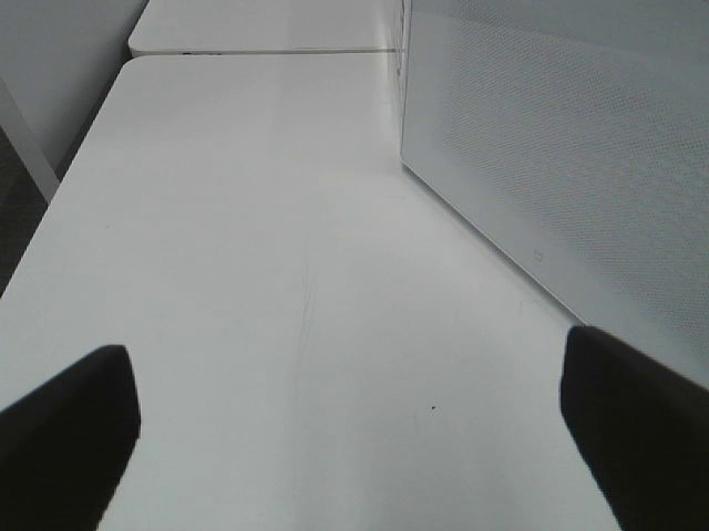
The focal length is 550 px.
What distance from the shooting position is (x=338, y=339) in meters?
0.42

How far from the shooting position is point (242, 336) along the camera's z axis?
42.6 centimetres

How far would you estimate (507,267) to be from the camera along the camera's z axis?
46.7 cm

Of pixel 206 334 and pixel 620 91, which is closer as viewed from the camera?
pixel 620 91

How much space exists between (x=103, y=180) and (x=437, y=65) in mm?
350

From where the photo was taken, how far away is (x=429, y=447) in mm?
363

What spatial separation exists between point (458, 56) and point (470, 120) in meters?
0.05

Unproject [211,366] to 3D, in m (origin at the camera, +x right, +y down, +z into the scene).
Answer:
(-0.105, 0.094, 0.409)

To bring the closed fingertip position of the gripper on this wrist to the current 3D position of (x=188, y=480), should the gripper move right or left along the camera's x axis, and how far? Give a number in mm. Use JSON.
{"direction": "left", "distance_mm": 105}

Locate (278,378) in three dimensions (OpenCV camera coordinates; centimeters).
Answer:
(-5.4, 10.1, 40.0)

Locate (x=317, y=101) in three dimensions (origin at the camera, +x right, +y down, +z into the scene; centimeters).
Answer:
(-4.1, -16.6, 64.7)

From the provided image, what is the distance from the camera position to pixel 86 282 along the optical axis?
0.47 metres

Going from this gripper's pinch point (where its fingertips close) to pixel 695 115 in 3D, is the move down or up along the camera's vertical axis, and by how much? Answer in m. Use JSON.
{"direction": "up", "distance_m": 0.094}

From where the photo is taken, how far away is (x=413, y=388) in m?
0.39

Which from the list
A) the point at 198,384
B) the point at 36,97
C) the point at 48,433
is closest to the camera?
the point at 48,433

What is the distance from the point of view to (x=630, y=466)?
0.320 ft

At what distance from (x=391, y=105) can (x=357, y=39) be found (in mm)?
166

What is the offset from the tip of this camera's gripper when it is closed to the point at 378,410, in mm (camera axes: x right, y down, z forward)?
(18, 87, 261)

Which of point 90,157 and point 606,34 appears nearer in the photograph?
point 606,34

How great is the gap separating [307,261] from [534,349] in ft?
0.65

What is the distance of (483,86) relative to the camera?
0.40m

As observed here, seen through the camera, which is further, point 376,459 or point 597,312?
point 597,312

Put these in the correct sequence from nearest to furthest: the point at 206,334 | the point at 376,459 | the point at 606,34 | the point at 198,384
the point at 606,34
the point at 376,459
the point at 198,384
the point at 206,334

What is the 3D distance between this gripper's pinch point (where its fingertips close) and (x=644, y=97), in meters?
0.26

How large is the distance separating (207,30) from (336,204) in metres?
0.40

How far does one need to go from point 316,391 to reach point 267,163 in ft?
0.88

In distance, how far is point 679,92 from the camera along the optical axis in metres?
0.28
